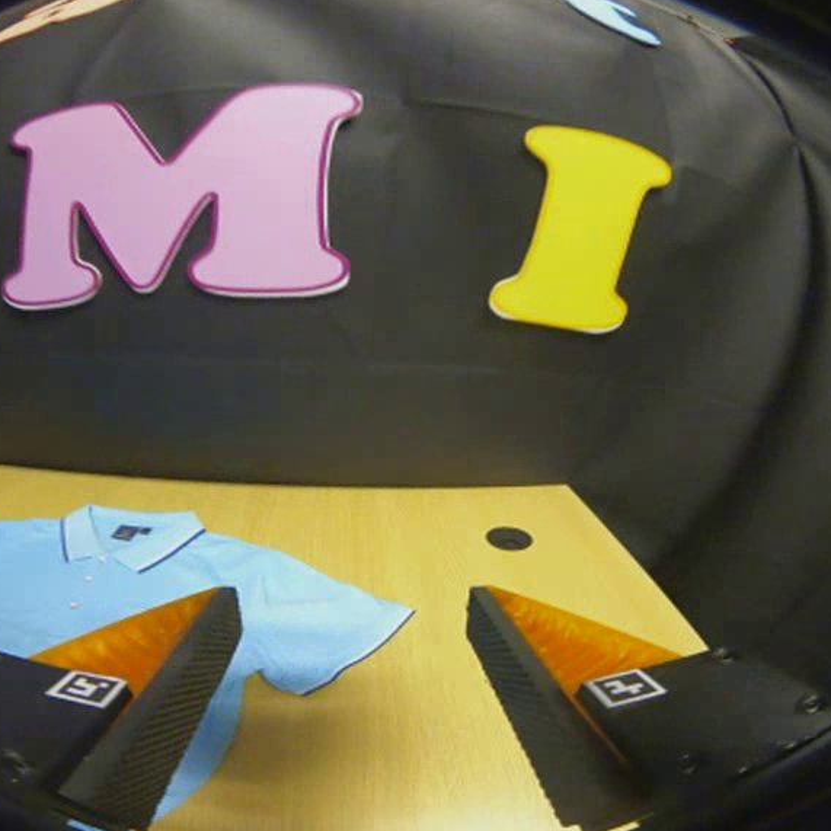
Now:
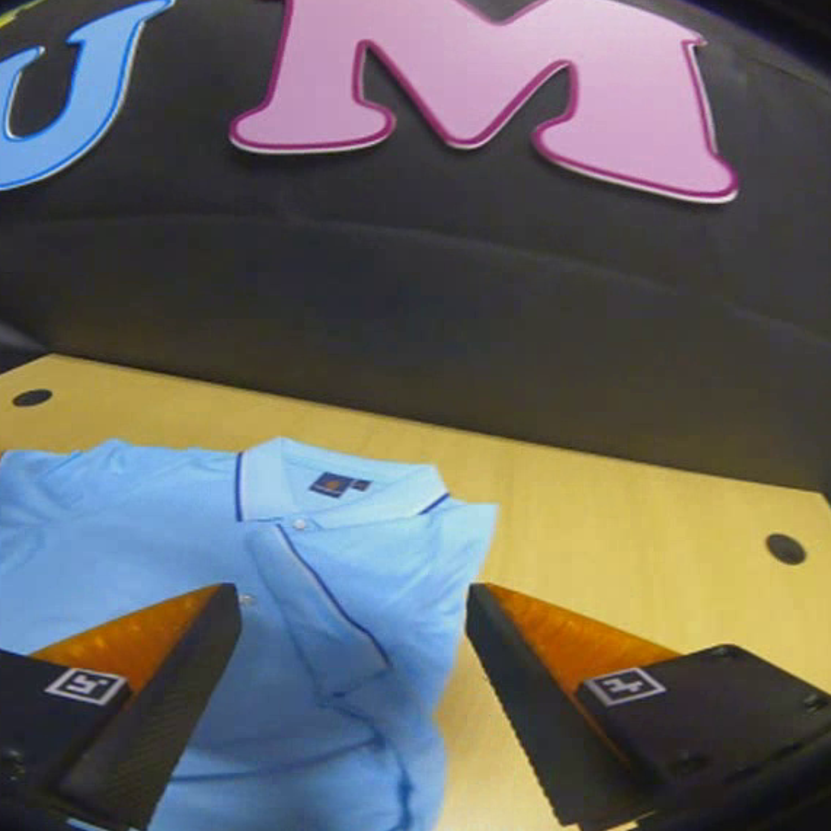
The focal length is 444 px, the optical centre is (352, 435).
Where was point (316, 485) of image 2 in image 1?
[115, 534]
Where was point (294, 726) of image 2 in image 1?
hidden
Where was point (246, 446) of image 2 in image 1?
[67, 513]
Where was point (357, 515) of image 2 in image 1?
[141, 551]
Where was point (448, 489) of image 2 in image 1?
[204, 527]
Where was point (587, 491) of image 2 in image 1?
[323, 509]
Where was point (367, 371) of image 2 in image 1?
[143, 447]
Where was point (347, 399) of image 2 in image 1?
[137, 469]
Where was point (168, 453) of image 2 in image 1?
[25, 525]
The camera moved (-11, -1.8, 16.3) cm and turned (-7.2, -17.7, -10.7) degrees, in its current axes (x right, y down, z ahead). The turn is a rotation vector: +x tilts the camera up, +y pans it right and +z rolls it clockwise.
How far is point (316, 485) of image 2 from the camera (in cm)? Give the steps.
Match in image 1: (115, 534)
Lens distortion: too large to triangulate
Estimated depth ≈ 38.0 cm
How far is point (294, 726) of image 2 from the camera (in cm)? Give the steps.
Match in image 1: hidden, so can't triangulate
Estimated depth ≈ 18.5 cm
